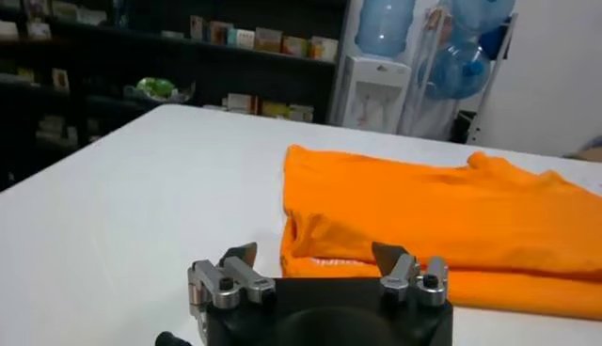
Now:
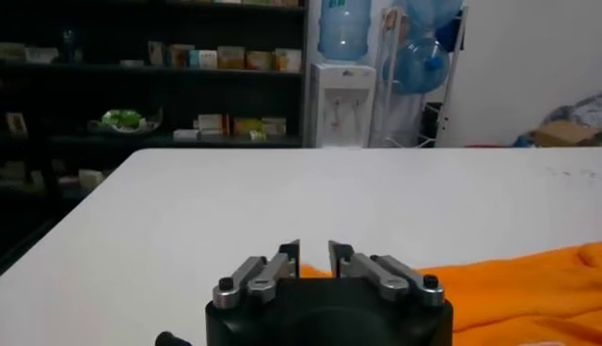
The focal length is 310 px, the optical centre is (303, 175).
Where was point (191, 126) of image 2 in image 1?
[220, 103]
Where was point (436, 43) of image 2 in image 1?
[479, 49]
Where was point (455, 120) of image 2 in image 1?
[488, 133]
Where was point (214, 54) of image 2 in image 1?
[252, 34]
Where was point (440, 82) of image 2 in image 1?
[477, 89]
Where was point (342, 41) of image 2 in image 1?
[381, 35]
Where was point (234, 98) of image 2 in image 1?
[266, 81]
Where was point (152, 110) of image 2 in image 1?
[186, 84]
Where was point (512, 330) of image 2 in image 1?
[511, 311]
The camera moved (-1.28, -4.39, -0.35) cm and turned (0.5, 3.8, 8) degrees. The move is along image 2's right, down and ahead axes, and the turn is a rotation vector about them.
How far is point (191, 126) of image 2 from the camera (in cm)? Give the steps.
In image 1: (220, 103)
Lens distortion: small
Corrected for the turn = (220, 103) rotated by (-0.5, -3.8, -8) degrees = (188, 118)
Parallax in y = 118 - 126 = -8 px, too small to triangulate
Depth by eye ~ 192.7 cm
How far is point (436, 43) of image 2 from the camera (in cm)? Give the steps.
In image 1: (479, 49)
Lens distortion: small
Corrected for the turn = (479, 49) rotated by (-0.5, -3.8, -8) degrees = (434, 35)
Parallax in y = 35 - 43 = -8 px, too small to triangulate
Depth by eye ~ 160.4 cm
